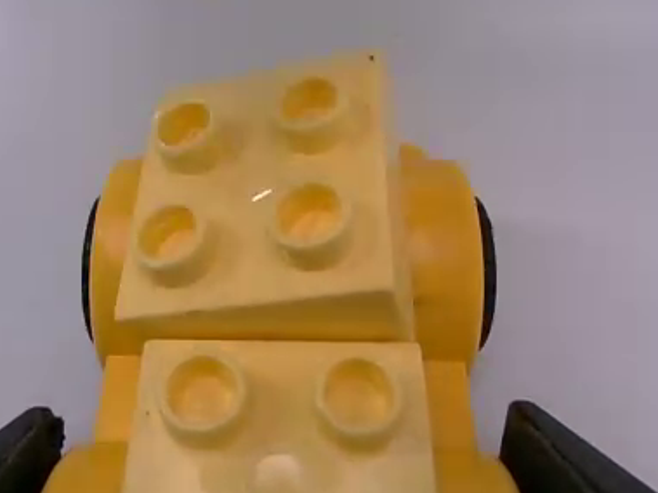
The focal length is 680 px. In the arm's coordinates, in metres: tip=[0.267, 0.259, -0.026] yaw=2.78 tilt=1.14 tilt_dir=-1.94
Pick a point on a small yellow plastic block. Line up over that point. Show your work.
Small yellow plastic block: at (282, 460)
Where the gripper would land: (283, 445)
Error right in the image: about -0.001 m
Error up in the image: about -0.009 m
Image right, in the arm's axes = (cos(yaw), sin(yaw)) = (cos(2.78), sin(2.78)) = (-0.935, 0.354)
Image up, in the arm's axes = (-sin(yaw), cos(yaw)) = (-0.354, -0.935)
Move = error right * image right + error up * image up = -0.001 * (-0.935, 0.354) + (-0.009) * (-0.354, -0.935) = (0.004, 0.008) m
New position = tip + move = (0.267, 0.259) + (0.004, 0.008) = (0.271, 0.267) m
Length of the move = sqrt(0.004^2 + 0.008^2) = 0.009 m
Lined up already (within 0.02 m)? 0.009 < 0.02, so yes
